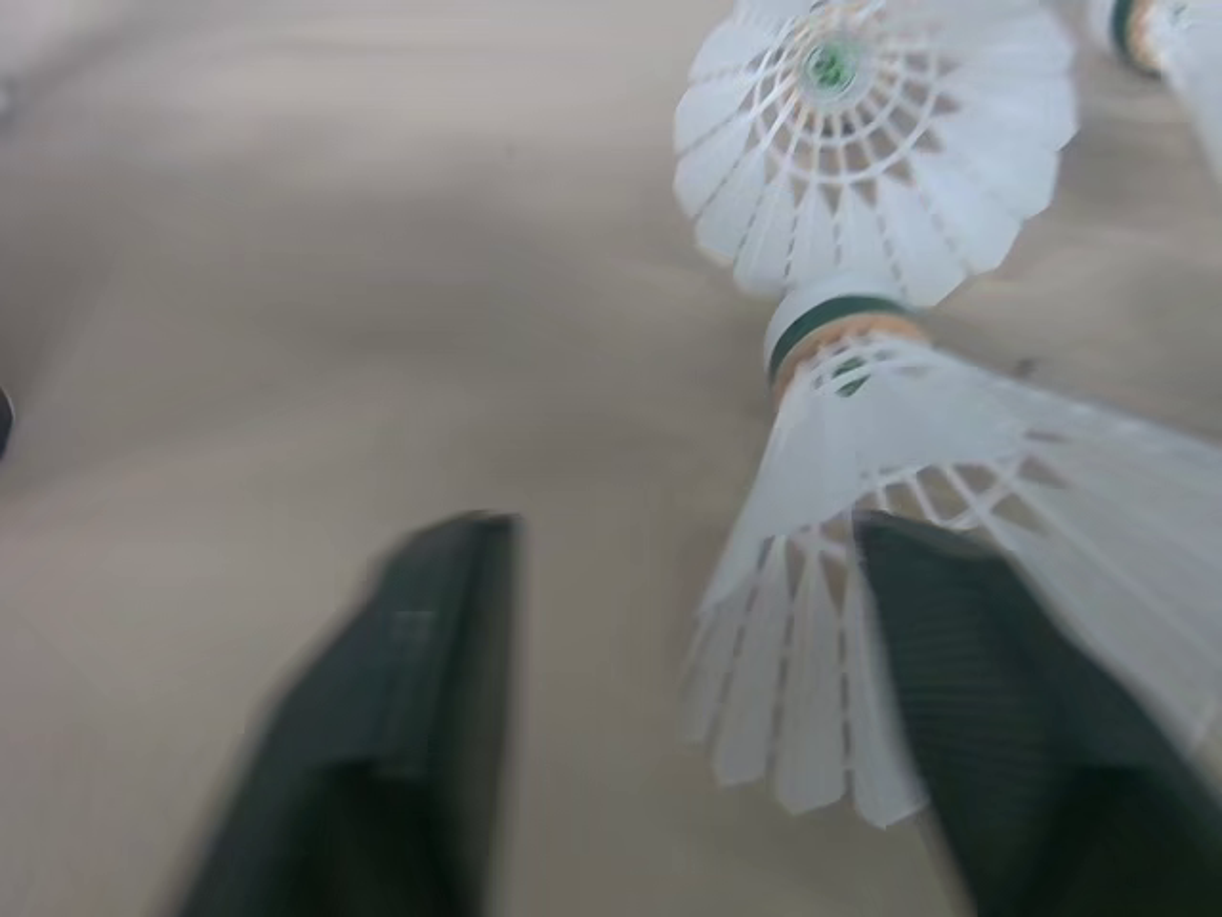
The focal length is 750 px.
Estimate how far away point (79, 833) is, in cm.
10.7
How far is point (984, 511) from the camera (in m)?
0.115
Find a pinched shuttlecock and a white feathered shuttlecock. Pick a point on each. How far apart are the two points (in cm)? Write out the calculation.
Pinched shuttlecock: at (1169, 39), depth: about 15.1 cm
White feathered shuttlecock: at (884, 138), depth: about 14.2 cm
Gap in the image plane: about 6.7 cm
Depth gap = 15.1 - 14.2 = 0.9 cm
Total distance = sqrt(gap in the image plane^2 + depth gap^2) = sqrt(6.7^2 + 0.9^2) = 6.8 cm
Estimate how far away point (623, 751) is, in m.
0.090
